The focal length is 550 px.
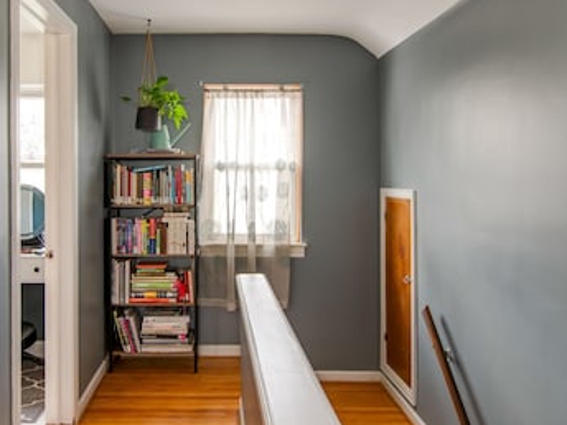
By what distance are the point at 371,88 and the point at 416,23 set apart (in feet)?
3.13

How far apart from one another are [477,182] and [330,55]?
6.54 ft

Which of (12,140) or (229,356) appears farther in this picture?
(229,356)

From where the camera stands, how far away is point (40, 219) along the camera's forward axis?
14.2 ft

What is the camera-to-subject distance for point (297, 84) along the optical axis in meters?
4.32

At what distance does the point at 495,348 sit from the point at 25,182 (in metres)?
3.67

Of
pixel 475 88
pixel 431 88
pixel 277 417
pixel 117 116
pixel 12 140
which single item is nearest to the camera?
pixel 277 417

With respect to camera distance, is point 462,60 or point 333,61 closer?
point 462,60

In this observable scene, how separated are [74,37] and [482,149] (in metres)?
2.23

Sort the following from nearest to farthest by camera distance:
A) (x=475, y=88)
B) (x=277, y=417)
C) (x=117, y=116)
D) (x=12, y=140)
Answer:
(x=277, y=417), (x=12, y=140), (x=475, y=88), (x=117, y=116)

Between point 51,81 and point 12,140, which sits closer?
point 12,140

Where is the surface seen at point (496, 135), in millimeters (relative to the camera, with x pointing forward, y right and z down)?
(2549, 925, -339)

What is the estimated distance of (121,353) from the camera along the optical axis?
12.9 ft

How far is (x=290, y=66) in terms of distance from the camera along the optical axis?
14.2 feet

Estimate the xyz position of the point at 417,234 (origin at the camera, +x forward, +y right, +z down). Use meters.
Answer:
(3.61, 0.83, 0.14)

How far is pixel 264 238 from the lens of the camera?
169 inches

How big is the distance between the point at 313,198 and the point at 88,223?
176cm

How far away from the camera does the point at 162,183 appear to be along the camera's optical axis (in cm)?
391

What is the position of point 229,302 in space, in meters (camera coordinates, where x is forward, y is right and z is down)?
(4.30, -0.43, 0.70)

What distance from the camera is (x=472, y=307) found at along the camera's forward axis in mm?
2816

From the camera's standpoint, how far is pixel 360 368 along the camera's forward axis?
4441 mm

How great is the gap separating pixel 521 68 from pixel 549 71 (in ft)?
0.71

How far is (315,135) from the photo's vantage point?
171 inches
